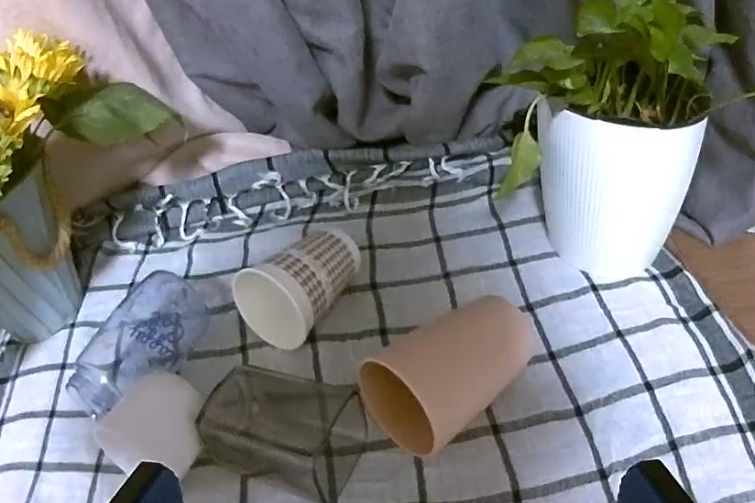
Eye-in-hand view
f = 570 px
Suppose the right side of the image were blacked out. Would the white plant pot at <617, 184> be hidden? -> yes
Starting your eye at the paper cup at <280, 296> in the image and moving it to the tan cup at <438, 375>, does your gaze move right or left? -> right
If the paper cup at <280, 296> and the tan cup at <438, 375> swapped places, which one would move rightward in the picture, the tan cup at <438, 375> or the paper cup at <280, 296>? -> the paper cup
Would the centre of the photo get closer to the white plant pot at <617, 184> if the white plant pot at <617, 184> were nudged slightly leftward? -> yes
